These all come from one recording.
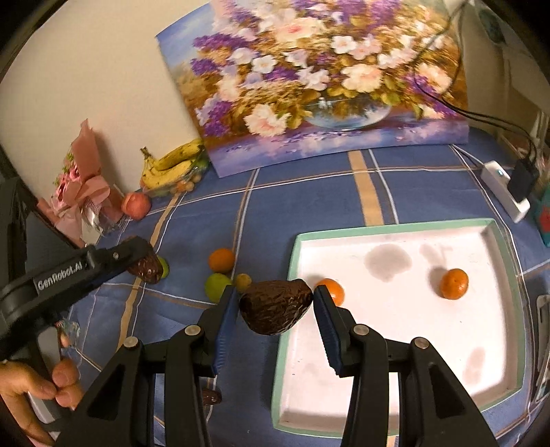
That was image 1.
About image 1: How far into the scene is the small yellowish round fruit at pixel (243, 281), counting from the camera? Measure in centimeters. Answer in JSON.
{"value_cm": 26.9}

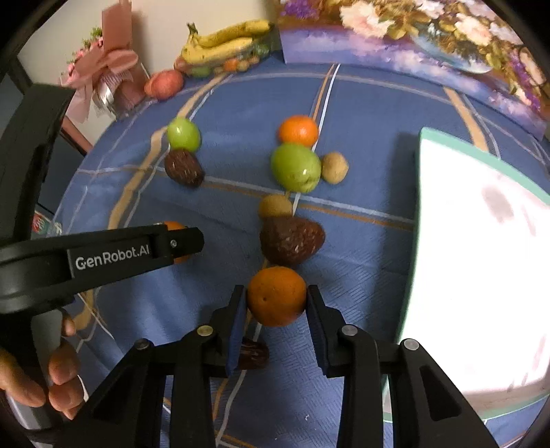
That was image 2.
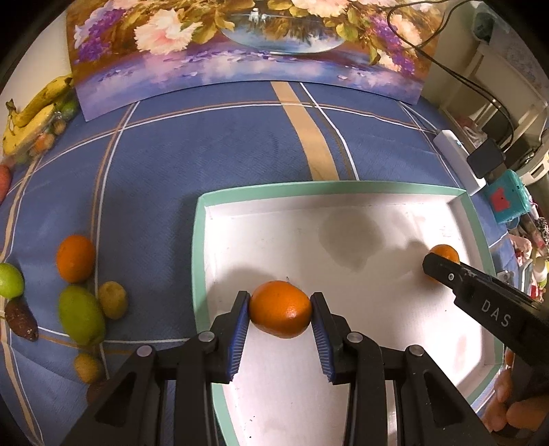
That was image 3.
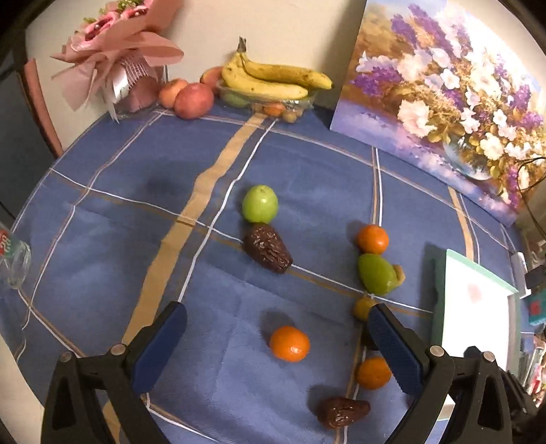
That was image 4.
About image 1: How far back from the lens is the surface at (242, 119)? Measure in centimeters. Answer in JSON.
{"value_cm": 36.6}

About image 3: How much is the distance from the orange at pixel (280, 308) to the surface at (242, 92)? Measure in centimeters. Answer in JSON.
{"value_cm": 25.3}

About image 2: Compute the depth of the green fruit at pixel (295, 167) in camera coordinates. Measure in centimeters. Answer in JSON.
{"value_cm": 15.0}

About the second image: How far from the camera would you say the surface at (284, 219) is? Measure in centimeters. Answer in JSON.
{"value_cm": 14.0}

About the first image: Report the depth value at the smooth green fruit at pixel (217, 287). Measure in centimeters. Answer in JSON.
{"value_cm": 25.8}

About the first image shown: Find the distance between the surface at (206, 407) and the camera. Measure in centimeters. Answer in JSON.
{"value_cm": 18.9}

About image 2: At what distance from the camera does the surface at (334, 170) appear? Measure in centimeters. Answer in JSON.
{"value_cm": 15.9}

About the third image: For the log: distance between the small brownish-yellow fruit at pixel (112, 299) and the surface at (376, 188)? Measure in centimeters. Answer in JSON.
{"value_cm": 21.5}

